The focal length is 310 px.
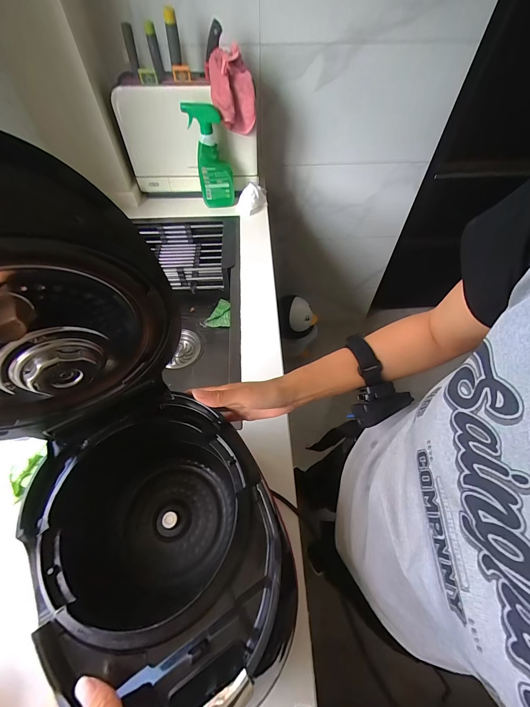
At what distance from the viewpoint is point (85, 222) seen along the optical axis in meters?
0.204

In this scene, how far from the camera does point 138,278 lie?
0.857 ft

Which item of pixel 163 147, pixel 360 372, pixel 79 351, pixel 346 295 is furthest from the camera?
pixel 346 295

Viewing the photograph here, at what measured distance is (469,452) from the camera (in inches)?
8.51

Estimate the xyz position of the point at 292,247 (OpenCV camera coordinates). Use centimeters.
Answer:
(12.6, -48.6, 140.0)

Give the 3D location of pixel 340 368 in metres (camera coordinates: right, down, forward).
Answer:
(0.092, 0.018, 0.373)

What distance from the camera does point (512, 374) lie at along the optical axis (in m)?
0.189

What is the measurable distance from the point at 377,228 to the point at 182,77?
0.880 m

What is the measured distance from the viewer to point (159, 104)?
30.26 inches

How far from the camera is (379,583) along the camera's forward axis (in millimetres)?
325

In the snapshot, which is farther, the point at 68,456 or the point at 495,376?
the point at 68,456

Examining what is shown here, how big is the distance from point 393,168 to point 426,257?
564 millimetres

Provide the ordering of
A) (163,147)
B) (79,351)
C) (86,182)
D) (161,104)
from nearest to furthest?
1. (86,182)
2. (79,351)
3. (161,104)
4. (163,147)

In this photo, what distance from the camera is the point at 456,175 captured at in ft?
4.056

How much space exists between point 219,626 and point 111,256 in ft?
1.109

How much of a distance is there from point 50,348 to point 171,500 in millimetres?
275

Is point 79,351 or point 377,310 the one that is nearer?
point 79,351

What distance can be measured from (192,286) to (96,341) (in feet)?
1.912

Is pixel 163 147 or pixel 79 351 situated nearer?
pixel 79 351

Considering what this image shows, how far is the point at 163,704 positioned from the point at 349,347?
0.379 metres

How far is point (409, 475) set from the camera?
0.303 m

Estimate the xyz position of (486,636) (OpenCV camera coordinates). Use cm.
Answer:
(13.5, 17.2, 18.6)

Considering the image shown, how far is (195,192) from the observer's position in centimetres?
94.8
